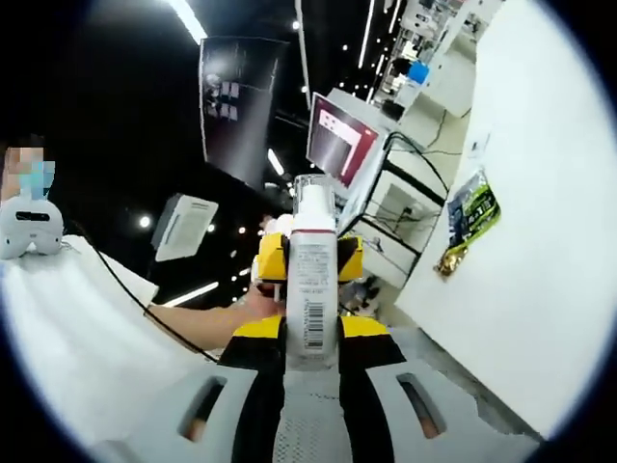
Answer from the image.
Can you measure the screen at (x=337, y=140) to the barcode label at (x=314, y=326)? Report lengths in cm. Number only. 60.1
Estimate depth: the spot at pixel (x=255, y=338). Report lengths in cm. Number only. 8.0
In this image, which is closer: the screen at (x=337, y=140) or the green sachet at (x=472, y=222)? green sachet
Let me know the depth of the barcode label at (x=314, y=326). Report lengths in cm. Number only. 9.7
